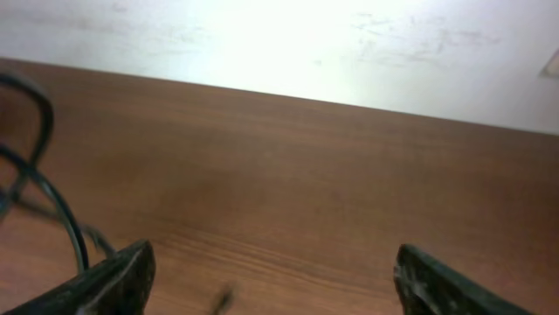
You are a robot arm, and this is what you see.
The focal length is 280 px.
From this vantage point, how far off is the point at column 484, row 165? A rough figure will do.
The camera is 548 mm from the point at column 484, row 165.
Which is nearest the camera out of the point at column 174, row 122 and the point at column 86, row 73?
It looks like the point at column 174, row 122 is nearer.
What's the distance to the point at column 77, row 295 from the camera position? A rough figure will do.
It's roughly 60 mm from the lens.
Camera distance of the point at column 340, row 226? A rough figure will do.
The depth is 460 mm.
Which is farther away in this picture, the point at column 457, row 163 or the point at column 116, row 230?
The point at column 457, row 163 is more distant.
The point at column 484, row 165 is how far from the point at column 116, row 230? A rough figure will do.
Estimated: 677 mm.
